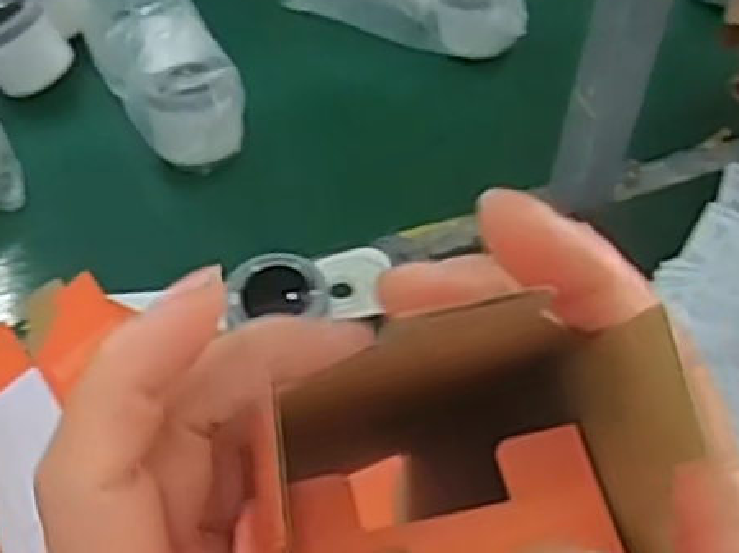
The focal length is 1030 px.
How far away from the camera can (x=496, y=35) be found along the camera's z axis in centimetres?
74.6

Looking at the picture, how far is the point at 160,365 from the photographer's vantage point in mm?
178

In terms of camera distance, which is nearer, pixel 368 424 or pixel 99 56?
pixel 368 424

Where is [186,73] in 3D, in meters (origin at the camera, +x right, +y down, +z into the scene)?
(-0.121, -0.135, 0.667)

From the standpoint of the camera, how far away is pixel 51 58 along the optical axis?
0.73 metres

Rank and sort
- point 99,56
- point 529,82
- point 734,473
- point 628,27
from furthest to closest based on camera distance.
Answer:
point 529,82 > point 99,56 > point 628,27 > point 734,473

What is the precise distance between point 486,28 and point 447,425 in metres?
0.48

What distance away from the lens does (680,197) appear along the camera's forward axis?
67.9cm

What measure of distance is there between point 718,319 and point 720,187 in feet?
0.36

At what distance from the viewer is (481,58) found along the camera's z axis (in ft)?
2.54

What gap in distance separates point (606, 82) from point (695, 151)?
154mm

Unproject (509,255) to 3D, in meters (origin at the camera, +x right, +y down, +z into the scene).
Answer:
(0.025, -0.004, 0.185)

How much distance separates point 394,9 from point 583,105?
22.4cm

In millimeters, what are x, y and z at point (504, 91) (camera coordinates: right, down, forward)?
(105, -145, 803)

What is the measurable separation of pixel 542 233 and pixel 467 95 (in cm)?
63.4

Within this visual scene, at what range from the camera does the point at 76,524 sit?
0.561ft

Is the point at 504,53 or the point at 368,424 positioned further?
the point at 504,53

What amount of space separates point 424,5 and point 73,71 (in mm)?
269

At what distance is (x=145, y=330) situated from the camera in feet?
0.58

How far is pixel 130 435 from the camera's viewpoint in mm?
175

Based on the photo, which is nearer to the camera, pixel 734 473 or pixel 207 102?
pixel 734 473

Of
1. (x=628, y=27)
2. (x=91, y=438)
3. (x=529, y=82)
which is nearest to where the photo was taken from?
(x=91, y=438)

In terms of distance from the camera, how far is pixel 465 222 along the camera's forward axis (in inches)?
26.25
